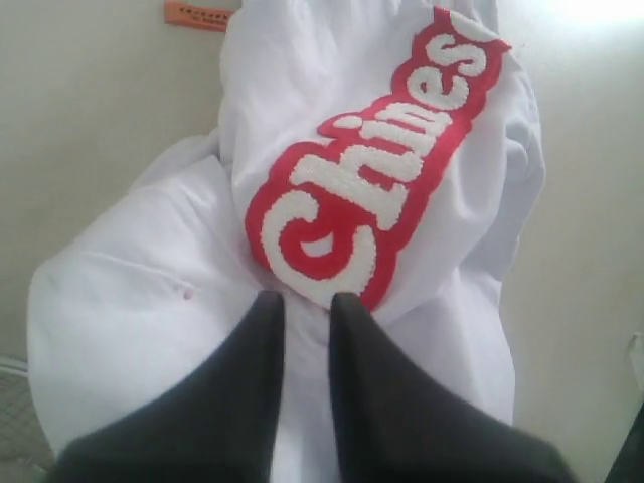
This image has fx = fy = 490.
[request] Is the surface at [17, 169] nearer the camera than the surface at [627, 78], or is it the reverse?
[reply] The surface at [17, 169].
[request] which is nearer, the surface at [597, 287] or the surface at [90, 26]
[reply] The surface at [90, 26].
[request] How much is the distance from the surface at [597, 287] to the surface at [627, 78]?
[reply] About 21.9 centimetres.
